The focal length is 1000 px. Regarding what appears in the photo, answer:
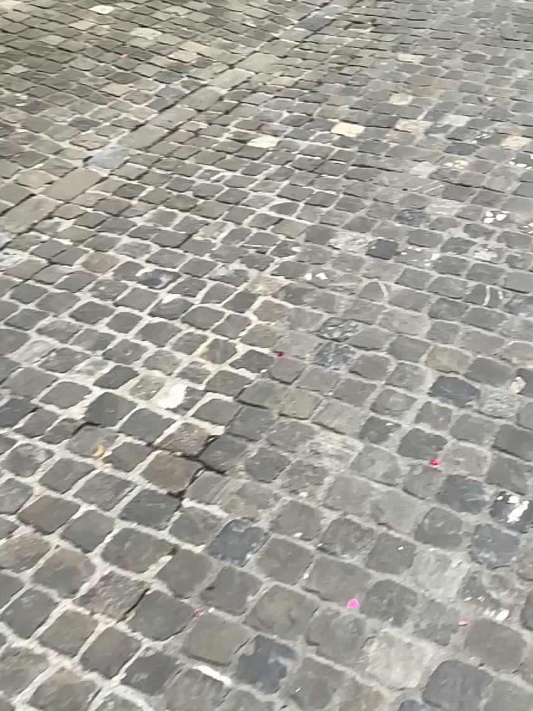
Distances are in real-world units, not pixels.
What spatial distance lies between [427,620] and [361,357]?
0.80 m

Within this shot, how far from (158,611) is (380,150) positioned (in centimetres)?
202

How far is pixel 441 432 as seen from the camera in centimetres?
219

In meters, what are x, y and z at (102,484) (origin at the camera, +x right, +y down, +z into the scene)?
(-0.34, 0.27, 2.15)

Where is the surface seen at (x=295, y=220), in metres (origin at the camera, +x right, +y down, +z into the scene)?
(0.09, -0.41, 3.03)

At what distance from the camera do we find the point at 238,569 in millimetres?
1929

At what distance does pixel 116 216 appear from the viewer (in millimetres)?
3132

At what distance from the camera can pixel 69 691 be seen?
1.74 metres

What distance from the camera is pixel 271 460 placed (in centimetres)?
217

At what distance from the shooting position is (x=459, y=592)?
6.02 feet

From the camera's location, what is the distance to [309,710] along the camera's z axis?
166 cm

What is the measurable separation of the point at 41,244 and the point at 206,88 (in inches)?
48.7

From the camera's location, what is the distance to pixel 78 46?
4.27m

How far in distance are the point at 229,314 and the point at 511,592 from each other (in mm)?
1123

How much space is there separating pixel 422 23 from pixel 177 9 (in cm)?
117

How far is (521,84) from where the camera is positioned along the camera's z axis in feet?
12.4

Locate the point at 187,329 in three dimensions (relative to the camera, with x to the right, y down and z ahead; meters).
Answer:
(-0.20, -0.07, 2.60)
